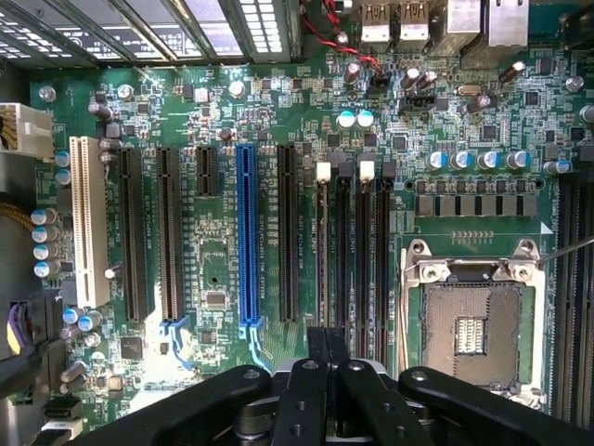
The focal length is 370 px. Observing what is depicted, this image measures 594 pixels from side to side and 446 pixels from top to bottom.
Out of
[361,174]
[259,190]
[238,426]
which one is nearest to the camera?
[238,426]

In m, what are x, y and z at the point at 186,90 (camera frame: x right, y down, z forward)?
(-0.057, -0.071, 0.188)

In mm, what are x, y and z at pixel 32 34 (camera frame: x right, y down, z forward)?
(-112, -82, 153)

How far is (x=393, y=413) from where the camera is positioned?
3.24 inches

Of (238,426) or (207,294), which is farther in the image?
(207,294)

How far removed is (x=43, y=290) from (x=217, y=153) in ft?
0.39

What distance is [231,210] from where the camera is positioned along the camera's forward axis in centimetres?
19.3

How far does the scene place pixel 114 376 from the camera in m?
0.20

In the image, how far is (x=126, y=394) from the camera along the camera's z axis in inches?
7.93

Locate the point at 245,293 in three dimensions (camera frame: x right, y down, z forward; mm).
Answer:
(-26, 34, 188)

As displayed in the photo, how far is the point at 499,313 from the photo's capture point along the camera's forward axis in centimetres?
18.9

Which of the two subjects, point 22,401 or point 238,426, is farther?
point 22,401

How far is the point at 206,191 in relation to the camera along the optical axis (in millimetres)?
187

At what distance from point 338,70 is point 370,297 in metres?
0.12

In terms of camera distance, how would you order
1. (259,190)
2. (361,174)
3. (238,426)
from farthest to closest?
1. (259,190)
2. (361,174)
3. (238,426)

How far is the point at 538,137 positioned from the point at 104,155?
220 mm

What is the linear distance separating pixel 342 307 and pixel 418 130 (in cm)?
9.9

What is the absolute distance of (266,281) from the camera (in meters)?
0.19

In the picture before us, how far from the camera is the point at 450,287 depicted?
0.19 metres

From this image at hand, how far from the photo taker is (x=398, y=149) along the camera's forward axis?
0.19m

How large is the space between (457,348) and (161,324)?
154 millimetres

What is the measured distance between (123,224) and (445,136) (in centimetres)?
17.1

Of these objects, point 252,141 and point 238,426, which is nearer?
point 238,426
